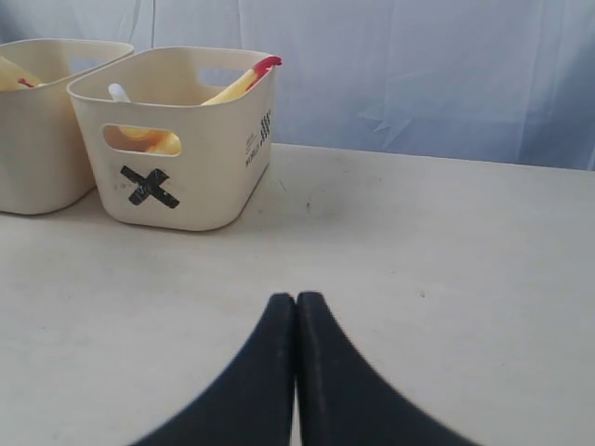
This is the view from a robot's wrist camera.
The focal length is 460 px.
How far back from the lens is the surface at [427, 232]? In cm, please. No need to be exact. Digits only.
50

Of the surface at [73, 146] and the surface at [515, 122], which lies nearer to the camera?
surface at [73, 146]

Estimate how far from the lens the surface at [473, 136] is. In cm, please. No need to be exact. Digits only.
77

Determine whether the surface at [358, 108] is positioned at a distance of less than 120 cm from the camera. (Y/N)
Y

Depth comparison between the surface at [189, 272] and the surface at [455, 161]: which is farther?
surface at [455, 161]

